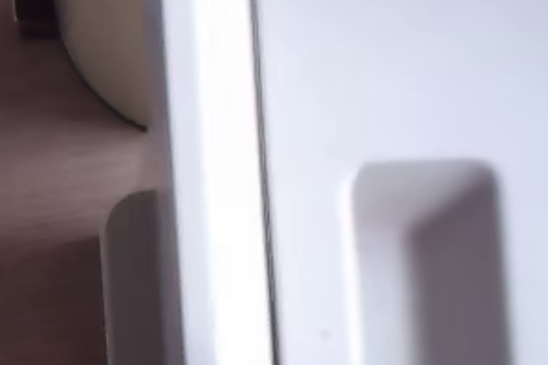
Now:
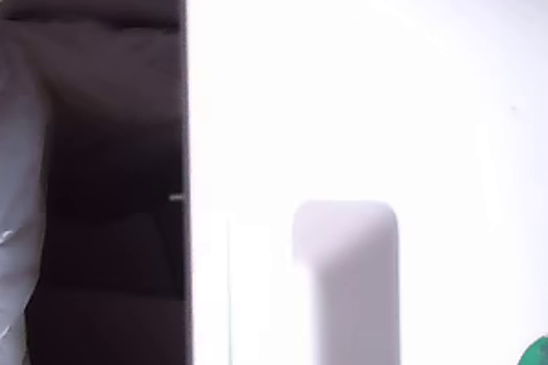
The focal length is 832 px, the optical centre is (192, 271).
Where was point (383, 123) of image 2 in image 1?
out of view
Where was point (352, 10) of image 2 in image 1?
out of view
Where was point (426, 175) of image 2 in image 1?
out of view
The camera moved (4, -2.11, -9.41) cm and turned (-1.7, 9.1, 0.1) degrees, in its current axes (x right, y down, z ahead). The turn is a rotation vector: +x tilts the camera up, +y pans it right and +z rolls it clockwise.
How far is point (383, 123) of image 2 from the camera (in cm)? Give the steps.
Same point in image 1: out of view, so can't triangulate
Estimated depth ≈ 15.8 cm
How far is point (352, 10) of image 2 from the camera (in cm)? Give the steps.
Same point in image 1: out of view, so can't triangulate
Estimated depth ≈ 15.3 cm
